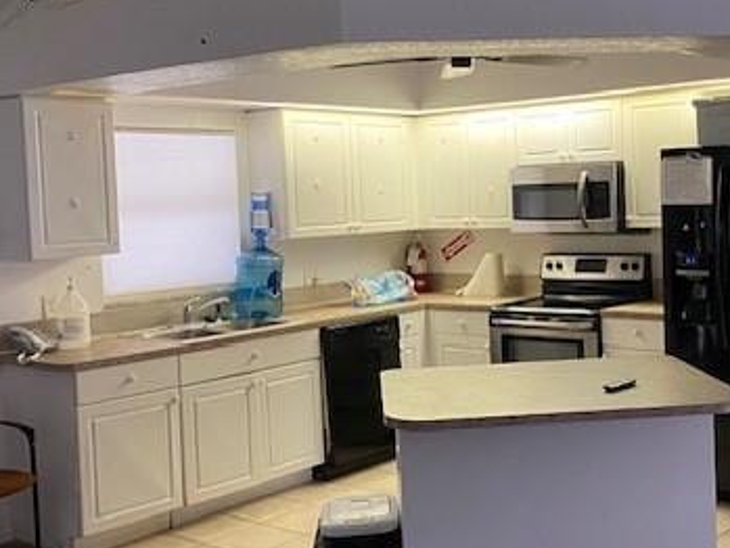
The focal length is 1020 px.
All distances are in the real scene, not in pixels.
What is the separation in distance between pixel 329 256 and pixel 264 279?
0.78 meters

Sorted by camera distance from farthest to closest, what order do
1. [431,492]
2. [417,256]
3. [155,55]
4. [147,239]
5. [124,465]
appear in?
[417,256] > [147,239] > [124,465] > [155,55] > [431,492]

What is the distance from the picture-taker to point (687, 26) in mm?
3195

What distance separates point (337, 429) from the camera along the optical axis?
5.52 meters

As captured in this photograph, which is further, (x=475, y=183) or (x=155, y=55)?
(x=475, y=183)

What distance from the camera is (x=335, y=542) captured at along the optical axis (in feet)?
11.2

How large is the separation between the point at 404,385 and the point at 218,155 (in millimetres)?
2652

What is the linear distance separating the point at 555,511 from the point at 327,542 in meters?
0.76

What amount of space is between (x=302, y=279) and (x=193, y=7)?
2654 mm

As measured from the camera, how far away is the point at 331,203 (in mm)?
5966

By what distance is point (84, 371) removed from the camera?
4.49 metres

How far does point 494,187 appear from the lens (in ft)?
20.2

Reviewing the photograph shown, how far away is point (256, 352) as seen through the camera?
512 centimetres

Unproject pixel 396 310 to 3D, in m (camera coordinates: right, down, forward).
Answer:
(0.19, 0.21, 5.92)

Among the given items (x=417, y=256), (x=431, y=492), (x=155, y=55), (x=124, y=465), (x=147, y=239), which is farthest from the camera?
(x=417, y=256)

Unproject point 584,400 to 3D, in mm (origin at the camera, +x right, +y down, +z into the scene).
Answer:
(693, 400, 3168)

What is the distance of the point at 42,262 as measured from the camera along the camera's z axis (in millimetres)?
4984

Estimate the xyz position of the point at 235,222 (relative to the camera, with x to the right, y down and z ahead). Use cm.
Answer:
(-72, -29, 587)

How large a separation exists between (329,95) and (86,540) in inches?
106

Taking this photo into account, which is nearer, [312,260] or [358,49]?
[358,49]

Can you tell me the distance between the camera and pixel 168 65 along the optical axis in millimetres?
3840

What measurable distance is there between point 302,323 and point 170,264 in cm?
79

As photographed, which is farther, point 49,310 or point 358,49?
point 49,310
